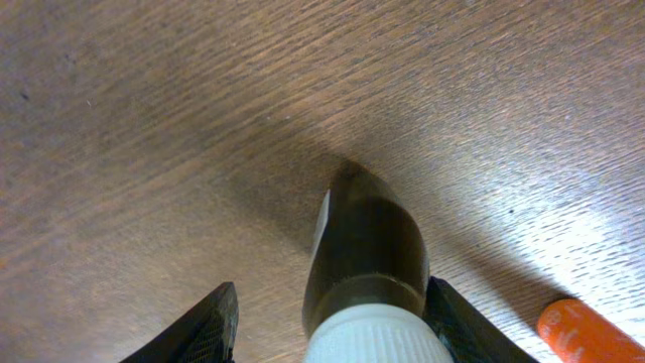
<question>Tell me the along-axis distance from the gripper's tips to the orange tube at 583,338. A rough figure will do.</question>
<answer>0.03 m.</answer>
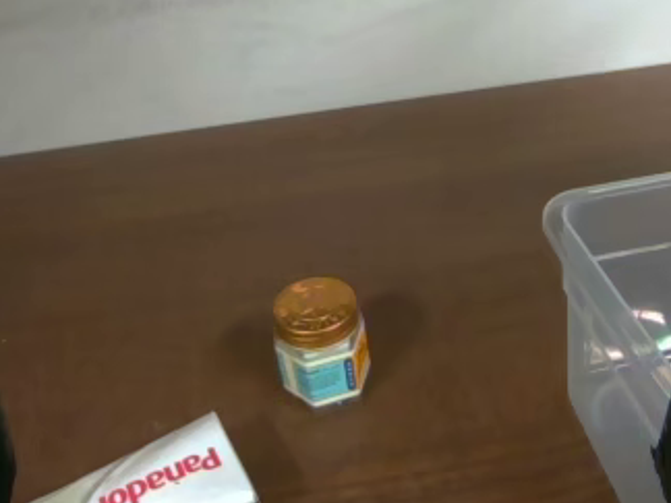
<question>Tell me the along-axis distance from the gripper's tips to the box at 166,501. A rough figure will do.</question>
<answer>0.11 m.</answer>
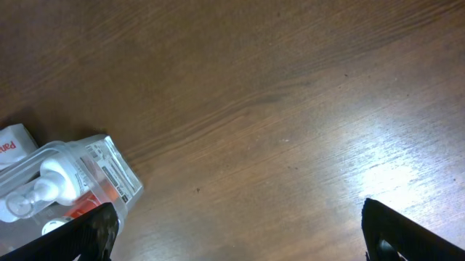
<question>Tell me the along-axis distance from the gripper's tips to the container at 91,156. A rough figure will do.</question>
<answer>0.18 m.</answer>
